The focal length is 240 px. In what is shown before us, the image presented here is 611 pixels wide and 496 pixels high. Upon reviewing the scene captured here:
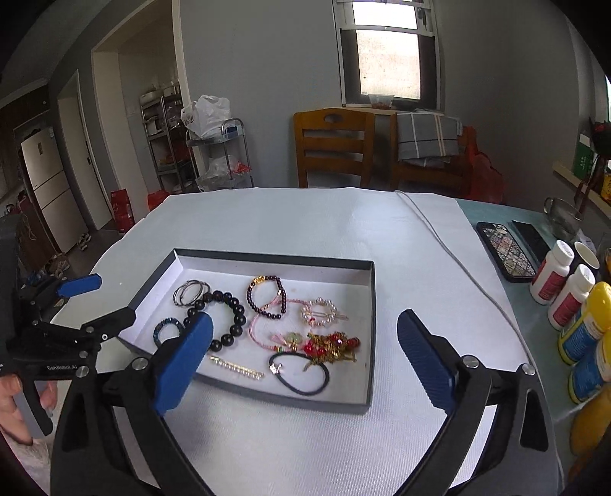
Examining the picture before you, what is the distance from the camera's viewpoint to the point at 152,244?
42.7cm

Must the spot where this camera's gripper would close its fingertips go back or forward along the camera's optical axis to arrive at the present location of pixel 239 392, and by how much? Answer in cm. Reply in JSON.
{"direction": "forward", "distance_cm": 5.1}

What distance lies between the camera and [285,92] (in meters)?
1.01

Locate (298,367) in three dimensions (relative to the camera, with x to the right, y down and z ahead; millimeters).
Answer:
(-5, 116, 211)

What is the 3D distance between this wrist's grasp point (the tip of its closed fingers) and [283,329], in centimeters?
13.4

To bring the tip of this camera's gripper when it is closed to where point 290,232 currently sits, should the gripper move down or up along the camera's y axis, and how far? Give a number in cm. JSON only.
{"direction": "up", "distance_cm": 6.8}

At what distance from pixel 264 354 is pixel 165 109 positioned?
2.50m

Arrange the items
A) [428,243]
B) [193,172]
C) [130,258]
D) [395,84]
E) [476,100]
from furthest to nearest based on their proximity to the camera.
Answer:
[193,172], [395,84], [476,100], [130,258], [428,243]

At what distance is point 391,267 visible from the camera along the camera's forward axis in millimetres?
316

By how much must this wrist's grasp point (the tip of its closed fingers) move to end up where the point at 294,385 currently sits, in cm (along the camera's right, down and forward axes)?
(-0.9, 9.2, 6.8)

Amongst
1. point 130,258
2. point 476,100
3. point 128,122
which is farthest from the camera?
point 128,122

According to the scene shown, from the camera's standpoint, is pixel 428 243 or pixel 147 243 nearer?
pixel 428 243

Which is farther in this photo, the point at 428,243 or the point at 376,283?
the point at 428,243

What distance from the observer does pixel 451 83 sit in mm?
749

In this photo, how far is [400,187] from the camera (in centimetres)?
104.7

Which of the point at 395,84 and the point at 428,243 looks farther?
the point at 395,84

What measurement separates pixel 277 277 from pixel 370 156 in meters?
0.93

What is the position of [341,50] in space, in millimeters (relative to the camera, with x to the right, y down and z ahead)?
(202, -1033, 876)

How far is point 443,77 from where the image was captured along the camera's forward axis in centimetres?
77.1

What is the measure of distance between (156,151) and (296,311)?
2.63m

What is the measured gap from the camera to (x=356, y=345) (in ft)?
0.72

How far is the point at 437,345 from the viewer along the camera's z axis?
0.247 ft

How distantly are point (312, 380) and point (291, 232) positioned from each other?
0.852 feet

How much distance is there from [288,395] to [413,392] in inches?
4.73

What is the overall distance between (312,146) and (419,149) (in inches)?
20.99

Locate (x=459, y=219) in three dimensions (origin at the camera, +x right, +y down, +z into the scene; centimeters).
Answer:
(31.6, -6.3, 39.4)

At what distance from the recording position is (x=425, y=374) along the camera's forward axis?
0.08 meters
